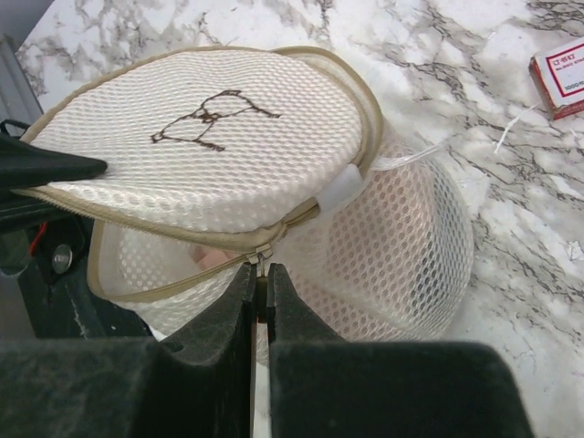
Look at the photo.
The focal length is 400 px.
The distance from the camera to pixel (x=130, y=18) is forty-three centimetres.
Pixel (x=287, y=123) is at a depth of sixteen centimetres.
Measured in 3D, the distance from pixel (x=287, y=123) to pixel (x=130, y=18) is thirty-seven centimetres.
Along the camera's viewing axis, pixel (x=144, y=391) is three centimetres out.
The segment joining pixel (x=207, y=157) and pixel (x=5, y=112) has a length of fifty-two centimetres.
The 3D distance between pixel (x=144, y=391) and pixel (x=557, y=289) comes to twenty-five centimetres.
